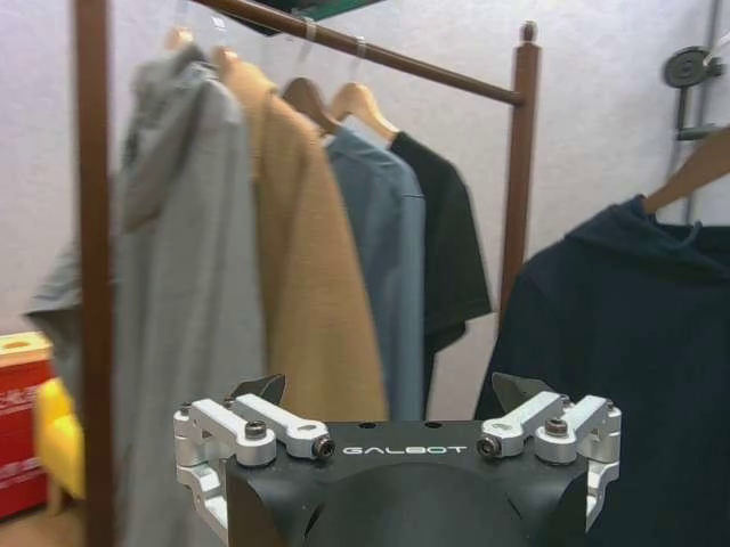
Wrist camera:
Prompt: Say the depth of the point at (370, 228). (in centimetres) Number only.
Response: 53.8

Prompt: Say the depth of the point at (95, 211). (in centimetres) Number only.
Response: 52.8

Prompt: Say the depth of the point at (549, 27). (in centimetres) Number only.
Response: 149.9

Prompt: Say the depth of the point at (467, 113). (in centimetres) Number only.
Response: 160.0

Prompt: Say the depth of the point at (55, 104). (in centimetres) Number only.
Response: 174.5

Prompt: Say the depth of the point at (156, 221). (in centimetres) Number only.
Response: 50.6

